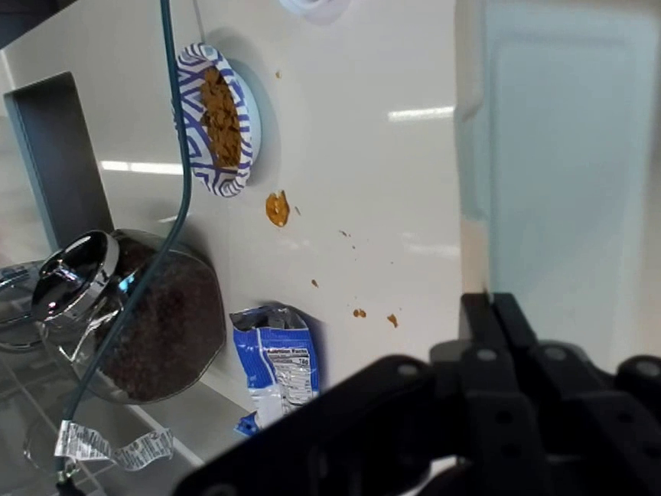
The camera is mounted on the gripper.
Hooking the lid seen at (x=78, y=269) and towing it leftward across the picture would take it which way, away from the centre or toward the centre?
Away from the centre.
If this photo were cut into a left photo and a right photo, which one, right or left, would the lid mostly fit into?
Left.
